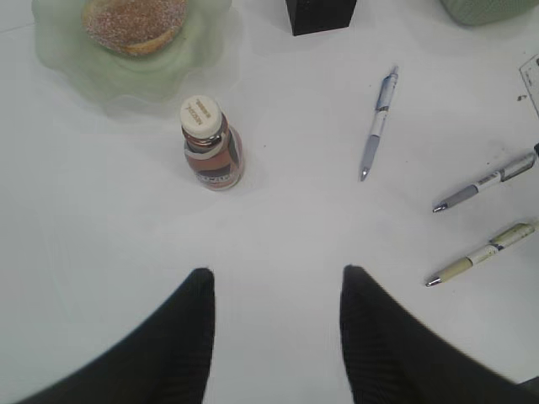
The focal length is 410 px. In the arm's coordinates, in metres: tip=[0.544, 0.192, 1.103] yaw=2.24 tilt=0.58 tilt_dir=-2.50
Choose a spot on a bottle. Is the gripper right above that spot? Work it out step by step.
Bottle: at (213, 147)
Going straight down, the gripper lands at: (265, 283)
Gap right in the image ≈ -0.047 m
Gap up in the image ≈ 0.114 m
Image right, in the arm's axes = (cos(yaw), sin(yaw)) = (cos(2.24), sin(2.24)) = (-0.620, 0.784)
Image up, in the arm's axes = (-sin(yaw), cos(yaw)) = (-0.784, -0.620)
Move = gap right × image right + gap up × image up = -0.047 × (-0.620, 0.784) + 0.114 × (-0.784, -0.620) = (-0.060, -0.108) m
New position = tip + move = (0.544, 0.192) + (-0.060, -0.108) = (0.484, 0.084) m
Distance to move = √((-0.060)² + (-0.108)²) = 0.124 m
Lined up (within 0.02 m)? 0.124 ≥ 0.02, so no
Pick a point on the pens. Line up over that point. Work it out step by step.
Pens: at (377, 121)
Going straight down, the gripper lands at: (265, 283)
Gap right in the image ≈ 0.128 m
Gap up in the image ≈ 0.187 m
Image right, in the arm's axes = (cos(yaw), sin(yaw)) = (cos(2.24), sin(2.24)) = (-0.620, 0.784)
Image up, in the arm's axes = (-sin(yaw), cos(yaw)) = (-0.784, -0.620)
Move = gap right × image right + gap up × image up = 0.128 × (-0.620, 0.784) + 0.187 × (-0.784, -0.620) = (-0.226, -0.016) m
New position = tip + move = (0.544, 0.192) + (-0.226, -0.016) = (0.318, 0.176) m
Distance to move = √((-0.226)² + (-0.016)²) = 0.227 m
Already lined up (within 0.02 m)? 0.227 ≥ 0.02, so no
